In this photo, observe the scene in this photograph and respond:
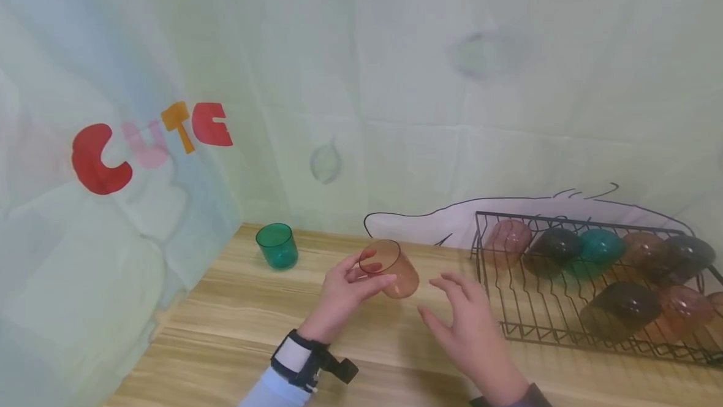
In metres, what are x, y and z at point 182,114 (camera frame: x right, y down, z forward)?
(-0.315, -0.174, 0.537)

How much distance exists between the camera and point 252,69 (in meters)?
0.49

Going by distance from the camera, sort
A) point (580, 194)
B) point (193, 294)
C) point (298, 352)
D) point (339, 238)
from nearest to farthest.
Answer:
1. point (298, 352)
2. point (580, 194)
3. point (193, 294)
4. point (339, 238)

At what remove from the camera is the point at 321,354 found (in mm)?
391

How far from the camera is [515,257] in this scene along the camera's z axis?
0.62m

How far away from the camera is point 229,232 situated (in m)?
0.72

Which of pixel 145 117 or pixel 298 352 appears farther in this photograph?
pixel 145 117

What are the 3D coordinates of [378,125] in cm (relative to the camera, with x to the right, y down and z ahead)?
(2.9, -14.9, 51.6)

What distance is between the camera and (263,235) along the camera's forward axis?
614 millimetres

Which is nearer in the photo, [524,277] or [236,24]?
[236,24]

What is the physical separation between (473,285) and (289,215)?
0.46m

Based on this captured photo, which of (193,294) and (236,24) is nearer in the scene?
(236,24)

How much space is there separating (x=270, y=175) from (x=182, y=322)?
352 mm

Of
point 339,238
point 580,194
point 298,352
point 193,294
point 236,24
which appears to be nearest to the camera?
point 298,352

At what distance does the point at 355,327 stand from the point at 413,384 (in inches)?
5.40

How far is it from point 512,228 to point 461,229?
10.2 centimetres

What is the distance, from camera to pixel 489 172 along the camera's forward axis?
1.800ft

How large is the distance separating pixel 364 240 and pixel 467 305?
380 mm

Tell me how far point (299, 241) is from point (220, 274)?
0.19 meters

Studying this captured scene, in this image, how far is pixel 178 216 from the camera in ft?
1.82

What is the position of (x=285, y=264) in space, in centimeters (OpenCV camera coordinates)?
(-16.5, 14.7, 65.4)

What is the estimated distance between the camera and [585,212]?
585mm

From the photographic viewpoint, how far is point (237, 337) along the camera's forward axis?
21.66 inches
